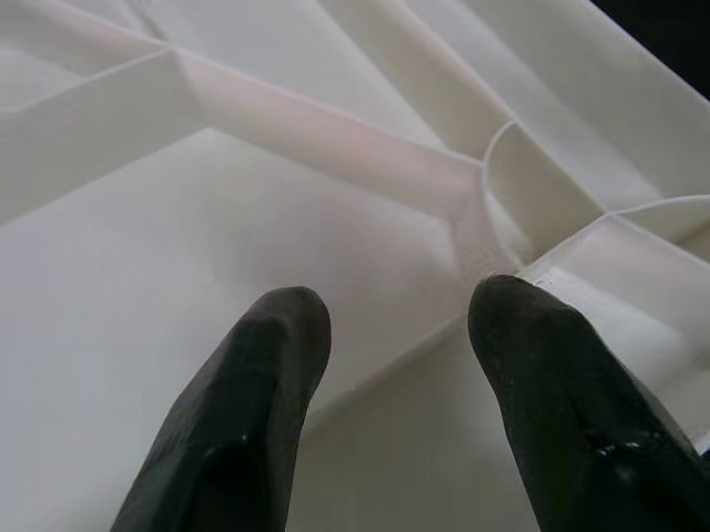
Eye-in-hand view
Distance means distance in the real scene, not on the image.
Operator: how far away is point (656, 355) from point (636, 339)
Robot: 0.7 cm
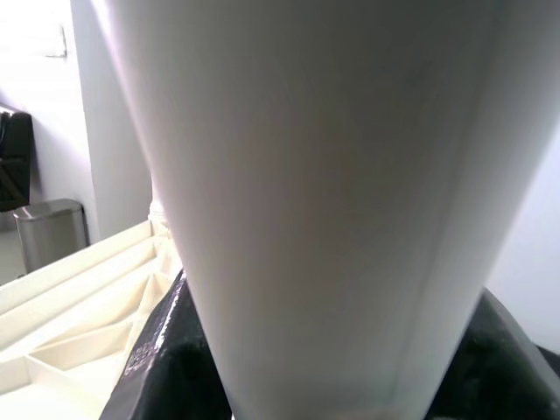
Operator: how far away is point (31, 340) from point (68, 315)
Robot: 5.0 cm
